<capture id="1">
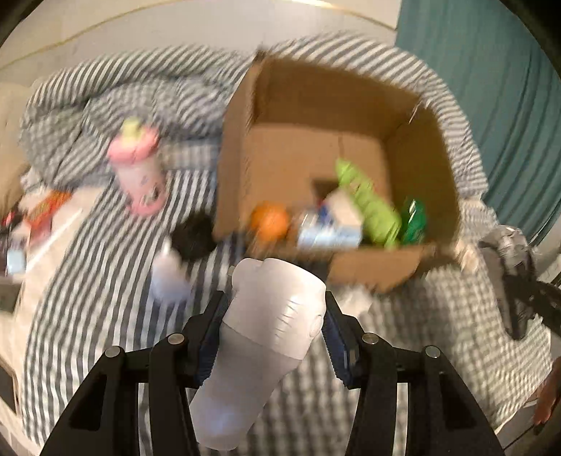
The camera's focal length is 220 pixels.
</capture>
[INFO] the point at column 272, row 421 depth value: 15.4 centimetres
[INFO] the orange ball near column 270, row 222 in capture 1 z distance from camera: 28.4 centimetres
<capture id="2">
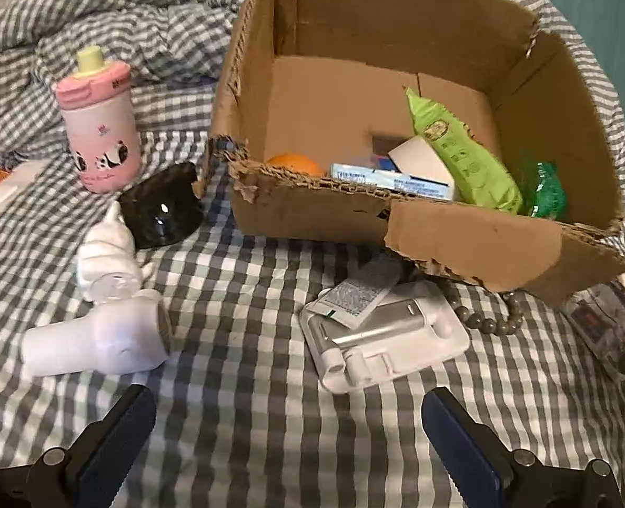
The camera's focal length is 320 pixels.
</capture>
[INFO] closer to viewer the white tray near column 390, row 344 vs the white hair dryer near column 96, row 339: the white hair dryer
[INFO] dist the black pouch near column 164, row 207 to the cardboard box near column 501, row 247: 22.6 centimetres
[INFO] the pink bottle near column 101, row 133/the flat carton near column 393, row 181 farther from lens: the pink bottle
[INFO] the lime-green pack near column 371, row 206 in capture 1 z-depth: 26.2 centimetres
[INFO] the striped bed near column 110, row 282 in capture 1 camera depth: 22.5 centimetres
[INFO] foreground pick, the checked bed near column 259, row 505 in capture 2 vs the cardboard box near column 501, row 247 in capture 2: the checked bed
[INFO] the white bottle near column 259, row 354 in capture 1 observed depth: 8.2 centimetres
